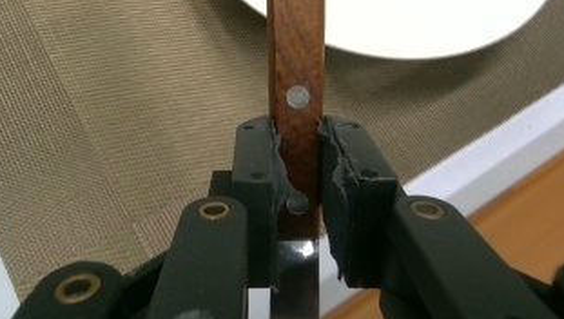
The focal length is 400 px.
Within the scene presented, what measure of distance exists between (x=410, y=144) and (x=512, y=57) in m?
0.089

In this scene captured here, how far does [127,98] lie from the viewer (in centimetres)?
19.4

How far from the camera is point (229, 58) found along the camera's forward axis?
20.9 cm

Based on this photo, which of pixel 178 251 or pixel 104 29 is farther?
pixel 104 29

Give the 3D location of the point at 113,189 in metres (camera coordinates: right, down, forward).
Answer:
(-0.080, 0.014, 0.182)

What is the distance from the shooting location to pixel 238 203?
72 mm

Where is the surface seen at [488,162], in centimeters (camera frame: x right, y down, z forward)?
(10.9, 0.1, 21.5)

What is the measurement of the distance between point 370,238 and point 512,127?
0.601 feet

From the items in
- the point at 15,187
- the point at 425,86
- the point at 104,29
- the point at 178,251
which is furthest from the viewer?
the point at 425,86

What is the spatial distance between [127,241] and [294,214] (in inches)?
4.28

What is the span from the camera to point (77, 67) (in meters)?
0.195

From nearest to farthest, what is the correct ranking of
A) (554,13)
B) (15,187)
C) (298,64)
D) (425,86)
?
(298,64) < (15,187) < (425,86) < (554,13)

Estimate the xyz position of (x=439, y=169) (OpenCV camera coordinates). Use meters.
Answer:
(0.082, 0.005, 0.210)

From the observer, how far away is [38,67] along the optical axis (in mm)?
192

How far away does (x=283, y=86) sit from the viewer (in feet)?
0.315

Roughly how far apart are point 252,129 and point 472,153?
0.162m

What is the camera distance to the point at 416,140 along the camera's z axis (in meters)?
0.213

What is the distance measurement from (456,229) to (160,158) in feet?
0.491

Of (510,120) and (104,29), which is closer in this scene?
(104,29)

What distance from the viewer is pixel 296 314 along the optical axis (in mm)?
99

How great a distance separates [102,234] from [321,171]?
0.407ft

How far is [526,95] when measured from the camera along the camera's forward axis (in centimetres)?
23.1
